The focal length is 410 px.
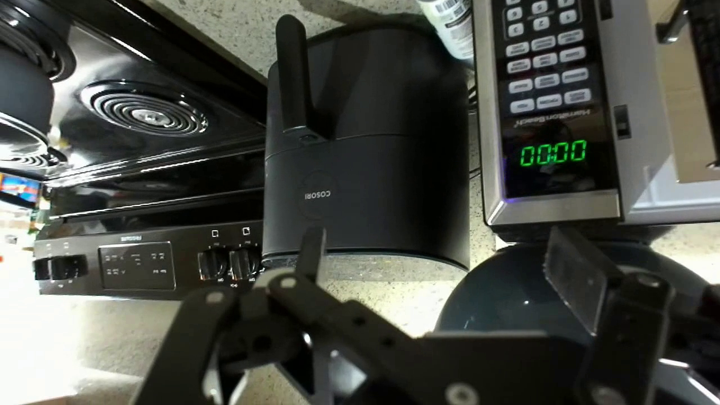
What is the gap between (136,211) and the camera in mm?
898

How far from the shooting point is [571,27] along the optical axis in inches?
12.18

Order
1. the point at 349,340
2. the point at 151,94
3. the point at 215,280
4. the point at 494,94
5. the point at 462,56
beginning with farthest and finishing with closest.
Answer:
the point at 215,280
the point at 151,94
the point at 462,56
the point at 494,94
the point at 349,340

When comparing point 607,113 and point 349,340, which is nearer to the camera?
point 349,340

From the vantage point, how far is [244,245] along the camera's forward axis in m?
0.692

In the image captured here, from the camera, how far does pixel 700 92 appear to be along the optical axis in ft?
0.963

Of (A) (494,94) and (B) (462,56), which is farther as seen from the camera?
(B) (462,56)

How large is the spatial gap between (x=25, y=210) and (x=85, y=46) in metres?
0.929

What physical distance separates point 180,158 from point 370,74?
1.645 feet

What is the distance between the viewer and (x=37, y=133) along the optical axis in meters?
0.518

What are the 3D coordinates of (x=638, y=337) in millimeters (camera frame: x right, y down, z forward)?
(58, 28, 87)

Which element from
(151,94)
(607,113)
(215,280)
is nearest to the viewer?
(607,113)

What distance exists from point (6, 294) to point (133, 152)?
3.563 ft

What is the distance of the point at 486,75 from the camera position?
33.3cm

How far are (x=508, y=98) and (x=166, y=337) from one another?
0.976 feet

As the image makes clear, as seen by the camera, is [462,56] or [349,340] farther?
[462,56]

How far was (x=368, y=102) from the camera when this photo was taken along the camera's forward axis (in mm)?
465

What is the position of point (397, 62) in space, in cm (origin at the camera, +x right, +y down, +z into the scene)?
(4.0, -16.2, 47.3)

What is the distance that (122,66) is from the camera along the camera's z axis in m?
0.528

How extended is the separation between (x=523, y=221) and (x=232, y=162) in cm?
60.9

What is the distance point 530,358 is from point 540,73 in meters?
0.277

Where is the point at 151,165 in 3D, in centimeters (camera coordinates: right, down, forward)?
(-43.6, -7.8, 84.9)

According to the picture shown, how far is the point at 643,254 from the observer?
0.337m
